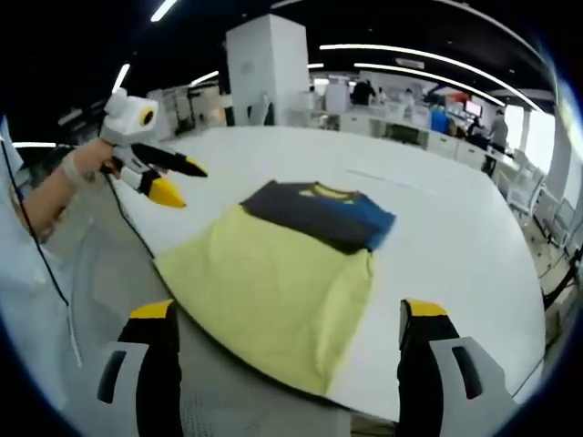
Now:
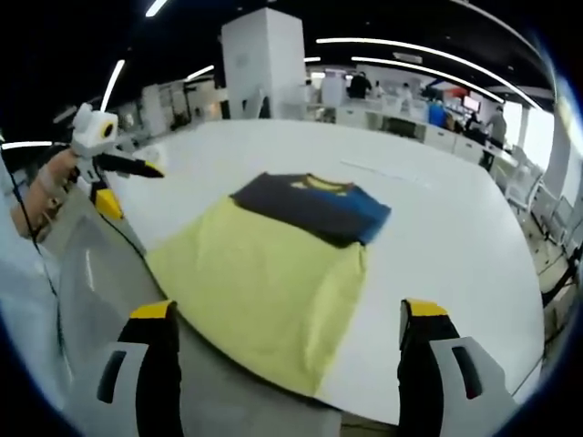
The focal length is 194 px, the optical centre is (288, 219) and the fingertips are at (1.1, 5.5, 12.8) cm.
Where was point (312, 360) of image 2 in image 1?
[323, 363]
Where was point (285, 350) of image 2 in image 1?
[296, 352]
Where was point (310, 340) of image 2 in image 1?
[320, 342]
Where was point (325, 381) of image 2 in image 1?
[335, 382]
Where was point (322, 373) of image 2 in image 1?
[332, 375]
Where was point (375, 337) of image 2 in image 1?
[382, 339]
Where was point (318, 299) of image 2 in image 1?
[327, 305]
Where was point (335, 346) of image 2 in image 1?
[344, 347]
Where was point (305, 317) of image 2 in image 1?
[315, 321]
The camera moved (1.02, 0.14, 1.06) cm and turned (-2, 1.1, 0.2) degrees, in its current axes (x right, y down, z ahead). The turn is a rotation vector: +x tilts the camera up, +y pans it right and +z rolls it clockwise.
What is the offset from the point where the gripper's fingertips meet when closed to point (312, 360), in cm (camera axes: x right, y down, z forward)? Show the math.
Same point in image 1: (323, 363)
Lens distortion: too large to triangulate
Estimated depth ≈ 17.1 cm
Right of the camera ≈ 2.7 cm
Down from the camera ≈ 15.7 cm
From the fingertips = (right, down, depth) − fingertips = (2.7, 15.7, 17.1) − (1.1, 5.5, 12.8) = (1.6, 10.2, 4.3) cm
Would closing now pinch that exact spot? no
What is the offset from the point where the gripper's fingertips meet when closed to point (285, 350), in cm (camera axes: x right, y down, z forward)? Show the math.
Same point in image 1: (296, 352)
Lens distortion: too large to triangulate
Estimated depth ≈ 18.6 cm
Right of the camera ≈ -0.3 cm
Down from the camera ≈ 15.0 cm
From the fingertips = (right, down, depth) − fingertips = (-0.3, 15.0, 18.6) − (1.1, 5.5, 12.8) = (-1.4, 9.5, 5.8) cm
Would closing now pinch that exact spot? no
